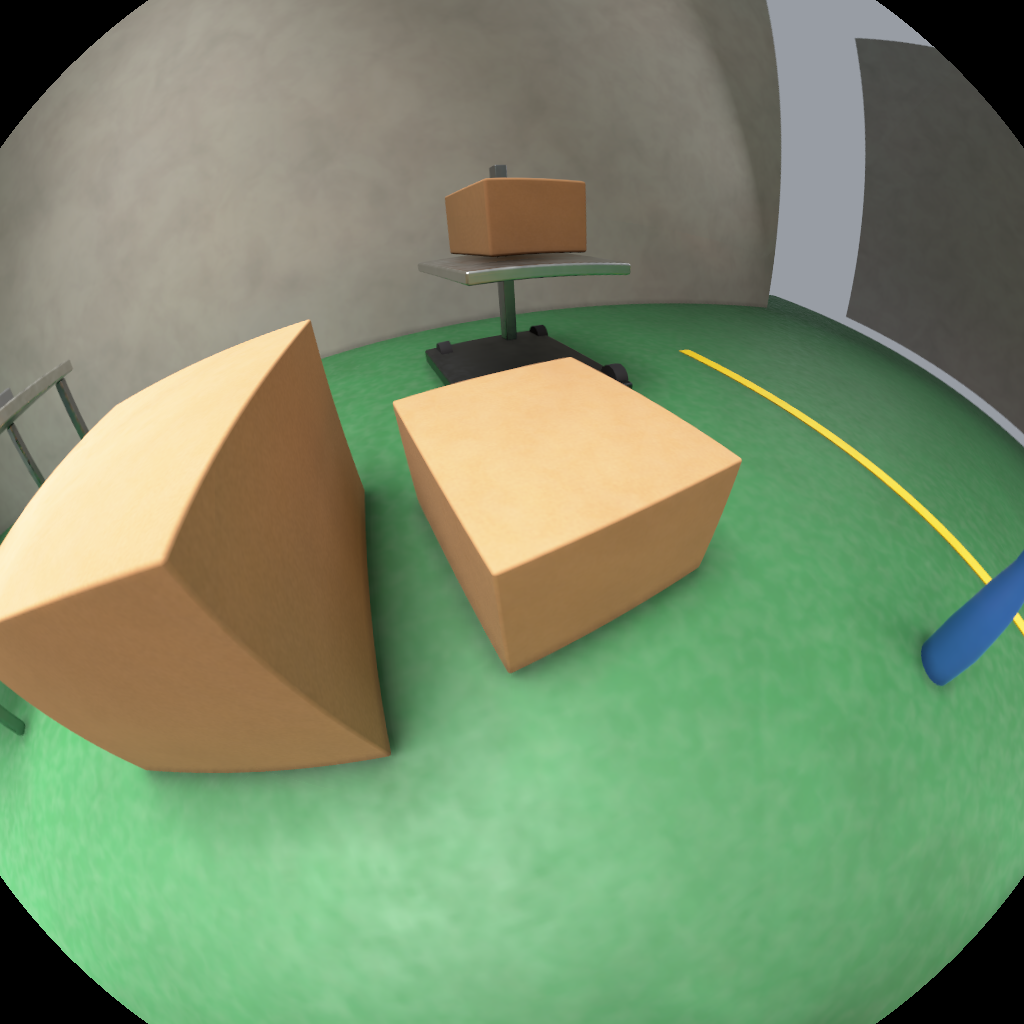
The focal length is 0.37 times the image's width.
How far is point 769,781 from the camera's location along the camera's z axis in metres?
0.36

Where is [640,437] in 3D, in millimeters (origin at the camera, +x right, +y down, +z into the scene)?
(197, -114, 550)

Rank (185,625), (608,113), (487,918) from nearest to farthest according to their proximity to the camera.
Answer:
(185,625) < (487,918) < (608,113)

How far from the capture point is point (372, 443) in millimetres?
1087

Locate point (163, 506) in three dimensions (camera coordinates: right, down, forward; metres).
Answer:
(-0.245, -0.004, 0.187)

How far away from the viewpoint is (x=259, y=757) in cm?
36.3

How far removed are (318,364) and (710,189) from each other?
3.24 metres

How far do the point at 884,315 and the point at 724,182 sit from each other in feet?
12.66

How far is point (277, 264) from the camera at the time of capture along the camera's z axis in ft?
4.68

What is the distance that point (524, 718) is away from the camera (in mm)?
498

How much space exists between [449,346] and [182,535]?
4.873 feet

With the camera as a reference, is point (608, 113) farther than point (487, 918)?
Yes

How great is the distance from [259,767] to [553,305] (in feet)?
8.60

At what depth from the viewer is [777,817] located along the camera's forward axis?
0.32 metres

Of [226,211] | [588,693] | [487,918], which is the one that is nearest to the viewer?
[487,918]

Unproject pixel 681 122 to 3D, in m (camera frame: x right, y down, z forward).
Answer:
(1.227, -2.820, 1.483)

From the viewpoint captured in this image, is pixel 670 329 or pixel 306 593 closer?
pixel 306 593

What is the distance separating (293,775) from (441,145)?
2543 mm

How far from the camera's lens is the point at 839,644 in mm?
501

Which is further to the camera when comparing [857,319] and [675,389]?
[857,319]

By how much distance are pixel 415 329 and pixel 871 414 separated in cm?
251.0

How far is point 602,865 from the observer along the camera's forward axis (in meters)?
0.33

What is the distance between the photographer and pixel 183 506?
18.5 cm
